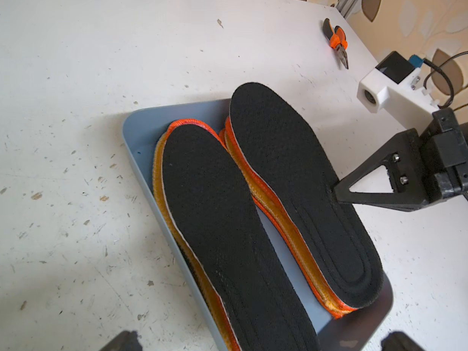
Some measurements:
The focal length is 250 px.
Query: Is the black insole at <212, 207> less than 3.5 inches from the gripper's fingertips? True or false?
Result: false
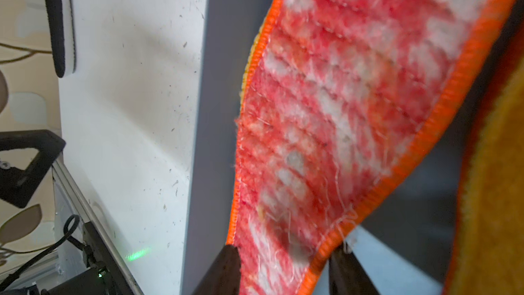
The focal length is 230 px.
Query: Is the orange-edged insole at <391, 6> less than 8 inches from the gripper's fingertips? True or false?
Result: true
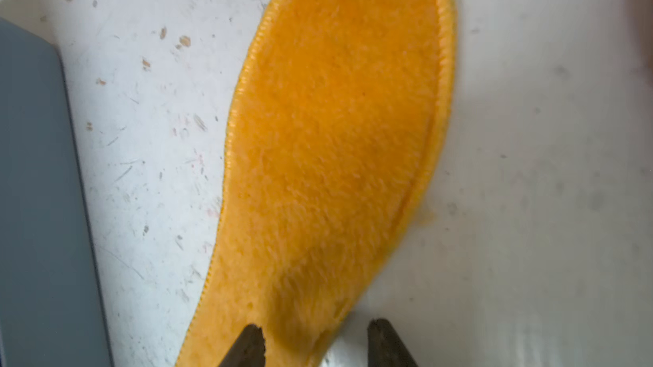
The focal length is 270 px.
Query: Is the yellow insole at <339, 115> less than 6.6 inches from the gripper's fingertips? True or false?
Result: true
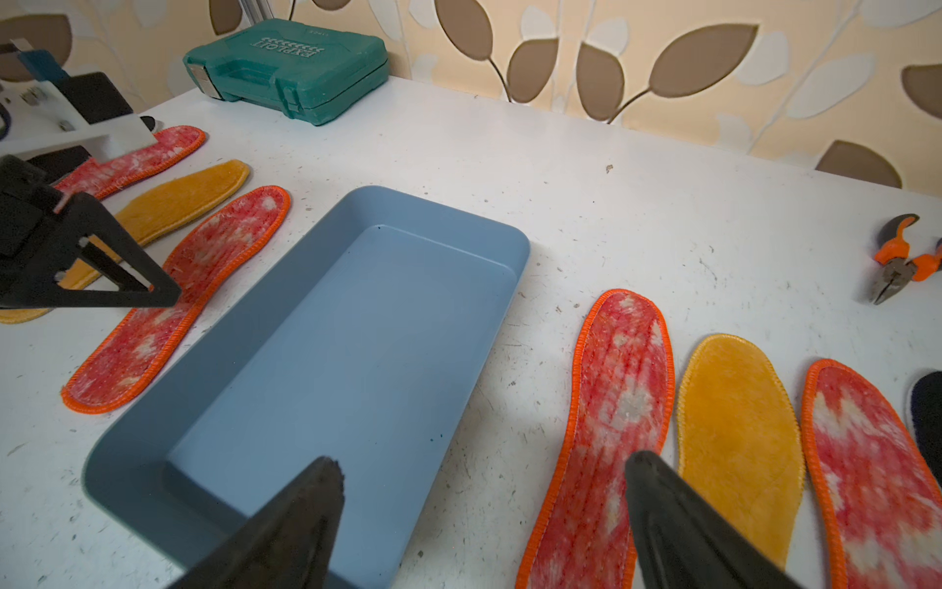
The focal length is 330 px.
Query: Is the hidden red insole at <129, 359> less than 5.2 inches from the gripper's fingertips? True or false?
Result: false
